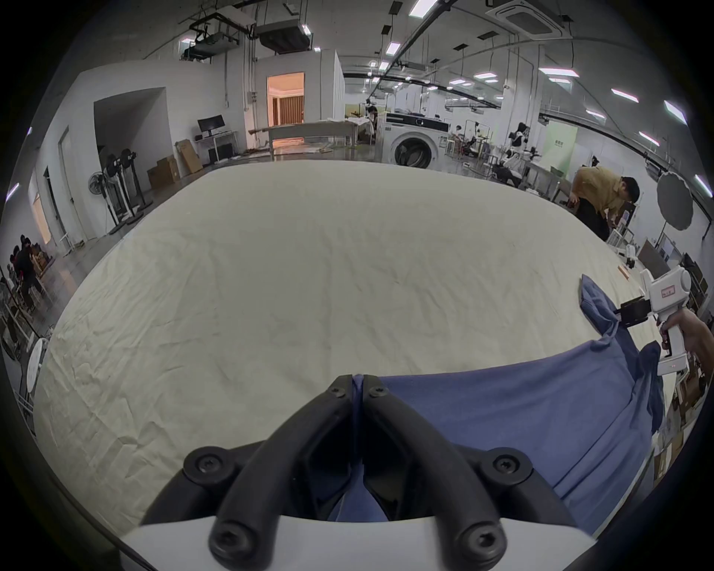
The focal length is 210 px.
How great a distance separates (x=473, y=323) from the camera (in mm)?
220

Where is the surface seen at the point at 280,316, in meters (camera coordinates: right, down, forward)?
(-0.081, 0.031, 0.210)

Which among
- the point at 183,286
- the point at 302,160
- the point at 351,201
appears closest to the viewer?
the point at 183,286

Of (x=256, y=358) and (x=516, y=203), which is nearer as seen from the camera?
(x=256, y=358)

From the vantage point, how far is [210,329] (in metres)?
0.19

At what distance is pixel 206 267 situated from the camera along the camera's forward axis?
0.840 feet

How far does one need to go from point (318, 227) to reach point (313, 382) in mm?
257

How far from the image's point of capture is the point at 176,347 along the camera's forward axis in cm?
16.4

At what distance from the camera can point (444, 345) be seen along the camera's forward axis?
0.20 metres

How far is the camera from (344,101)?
16.324 feet

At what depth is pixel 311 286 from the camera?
245 mm

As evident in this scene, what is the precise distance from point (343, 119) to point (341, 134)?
0.13m

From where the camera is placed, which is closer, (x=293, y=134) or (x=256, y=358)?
(x=256, y=358)

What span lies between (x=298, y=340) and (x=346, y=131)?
175.0 cm

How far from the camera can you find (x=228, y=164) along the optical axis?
11.961 feet

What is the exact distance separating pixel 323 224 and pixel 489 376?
12.82 inches

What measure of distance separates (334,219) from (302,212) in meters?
0.07

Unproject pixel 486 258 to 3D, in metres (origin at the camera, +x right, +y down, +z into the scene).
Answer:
(0.222, -0.048, 0.318)

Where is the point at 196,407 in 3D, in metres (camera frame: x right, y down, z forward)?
(-0.141, 0.106, 0.128)

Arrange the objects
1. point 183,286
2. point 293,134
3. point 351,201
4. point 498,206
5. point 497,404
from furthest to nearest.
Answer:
point 293,134 > point 498,206 > point 351,201 > point 183,286 > point 497,404

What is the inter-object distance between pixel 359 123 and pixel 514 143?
4.15m

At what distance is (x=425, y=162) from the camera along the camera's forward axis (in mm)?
1694

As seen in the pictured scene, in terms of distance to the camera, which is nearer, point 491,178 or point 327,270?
point 327,270
